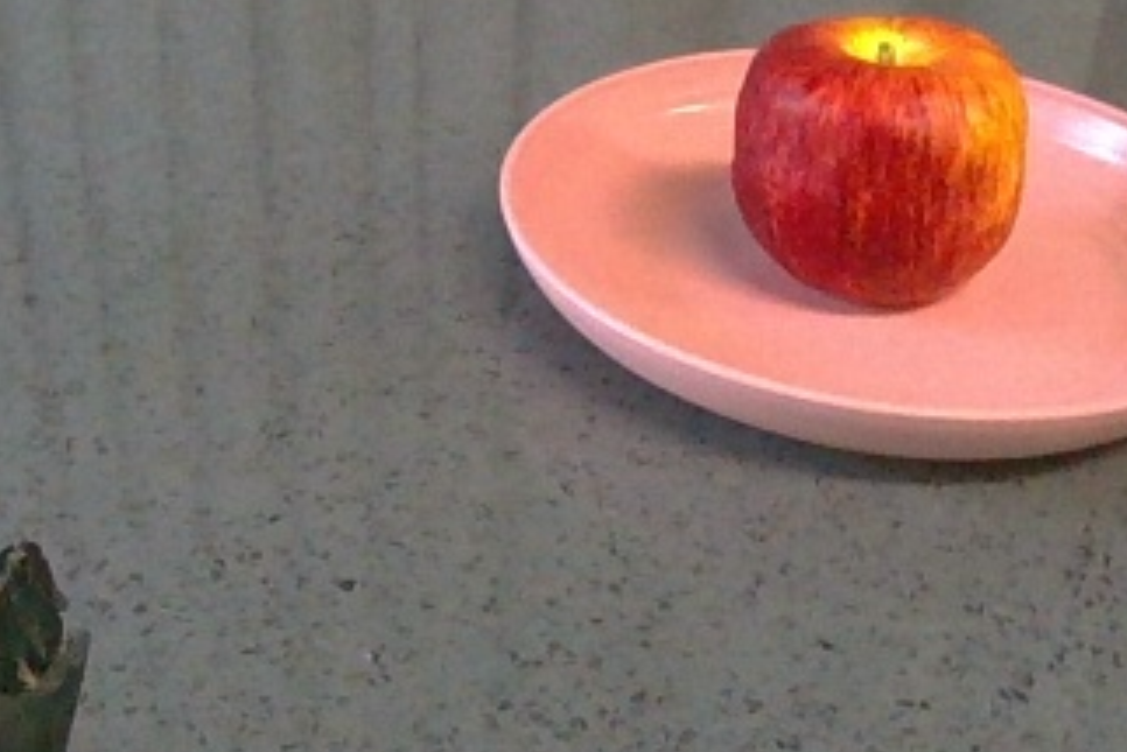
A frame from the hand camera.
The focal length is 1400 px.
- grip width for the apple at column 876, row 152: 7 cm.
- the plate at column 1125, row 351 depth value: 33 cm.
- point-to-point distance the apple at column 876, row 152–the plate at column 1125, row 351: 8 cm.
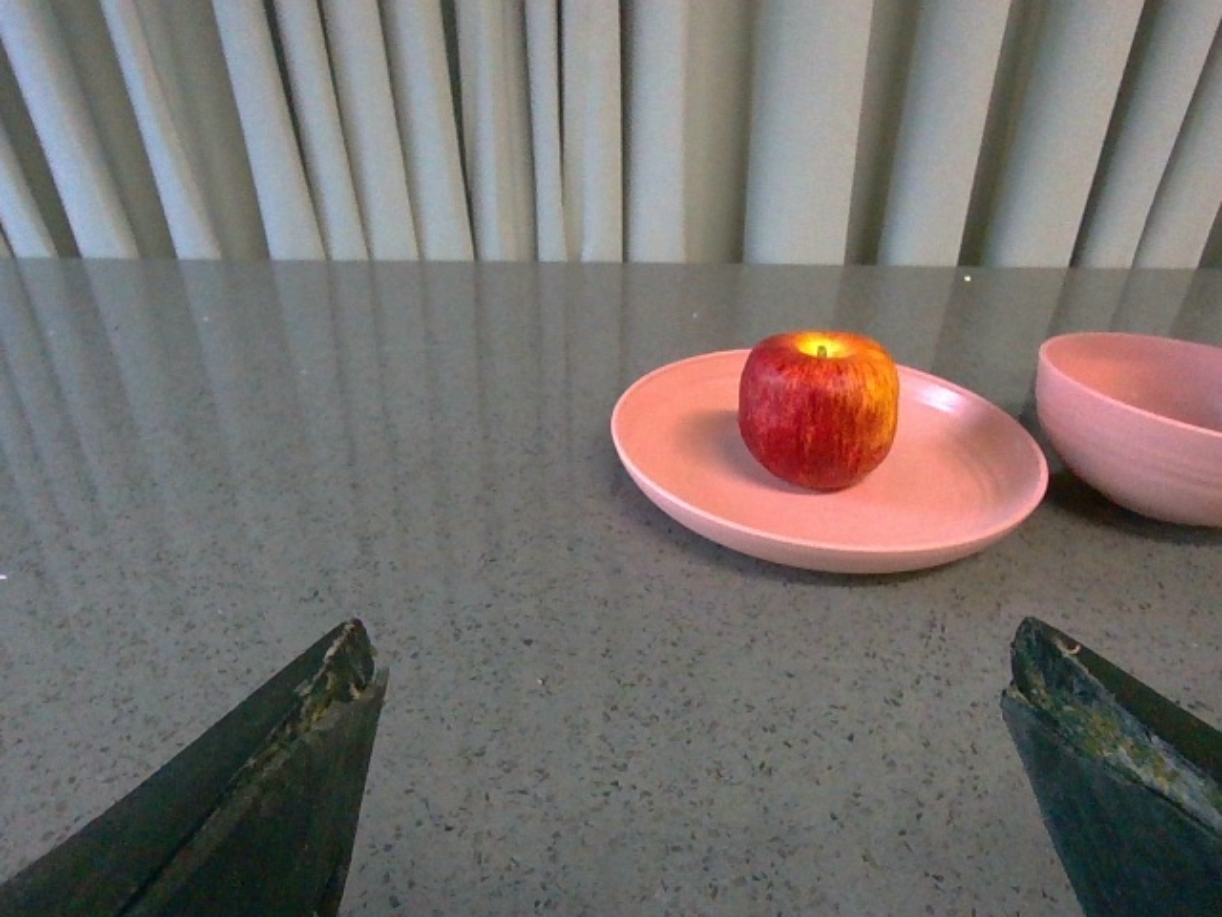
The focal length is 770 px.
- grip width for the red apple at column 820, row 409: 7 cm.
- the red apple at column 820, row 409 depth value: 31 cm.
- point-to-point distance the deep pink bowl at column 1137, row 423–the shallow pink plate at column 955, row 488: 8 cm.
